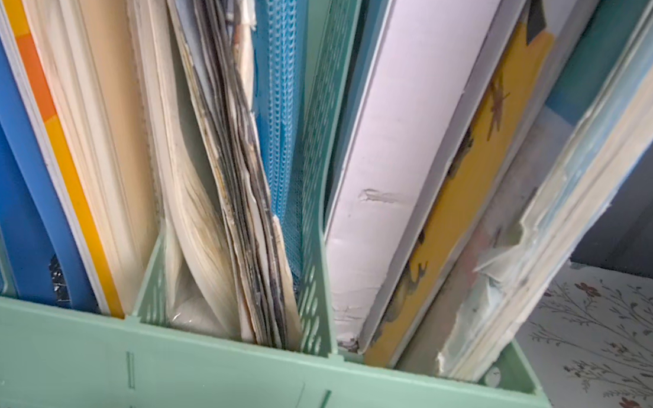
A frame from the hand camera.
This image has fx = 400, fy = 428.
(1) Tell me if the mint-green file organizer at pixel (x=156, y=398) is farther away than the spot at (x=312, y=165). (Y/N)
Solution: N
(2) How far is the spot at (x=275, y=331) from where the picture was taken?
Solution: 19.3 cm
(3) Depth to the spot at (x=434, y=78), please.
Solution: 18.1 cm
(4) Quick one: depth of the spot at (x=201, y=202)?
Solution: 16.6 cm
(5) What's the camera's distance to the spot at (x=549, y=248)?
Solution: 15.5 cm
